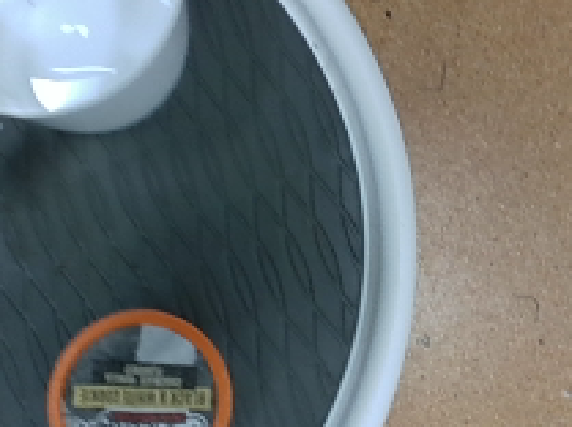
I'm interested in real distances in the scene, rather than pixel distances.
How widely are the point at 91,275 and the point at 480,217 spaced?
254 mm

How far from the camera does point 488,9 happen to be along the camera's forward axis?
0.469m

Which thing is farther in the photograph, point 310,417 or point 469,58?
point 469,58

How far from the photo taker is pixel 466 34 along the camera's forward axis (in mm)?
467

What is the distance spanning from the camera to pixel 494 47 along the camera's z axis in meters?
0.468

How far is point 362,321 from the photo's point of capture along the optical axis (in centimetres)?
27.6

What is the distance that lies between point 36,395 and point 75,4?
0.416ft

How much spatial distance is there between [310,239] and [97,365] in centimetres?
8.5

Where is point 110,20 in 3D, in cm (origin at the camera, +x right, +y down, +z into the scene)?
(-5.5, -6.1, 26.5)

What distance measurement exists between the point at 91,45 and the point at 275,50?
6.0 cm

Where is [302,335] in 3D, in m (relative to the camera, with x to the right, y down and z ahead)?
(0.005, 0.040, 0.276)

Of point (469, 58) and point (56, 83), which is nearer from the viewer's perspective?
point (56, 83)

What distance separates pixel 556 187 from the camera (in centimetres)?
46.7

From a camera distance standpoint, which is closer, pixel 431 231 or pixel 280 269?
pixel 280 269

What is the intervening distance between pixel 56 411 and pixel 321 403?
3.50 inches

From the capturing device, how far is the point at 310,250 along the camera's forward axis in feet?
0.912

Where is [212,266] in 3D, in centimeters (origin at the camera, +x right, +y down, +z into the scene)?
(-2.5, 1.8, 27.6)

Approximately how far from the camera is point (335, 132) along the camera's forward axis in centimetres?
28.0

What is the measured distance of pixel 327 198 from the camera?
10.99 inches

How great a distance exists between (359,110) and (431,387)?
0.228 m

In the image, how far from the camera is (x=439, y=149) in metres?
0.462
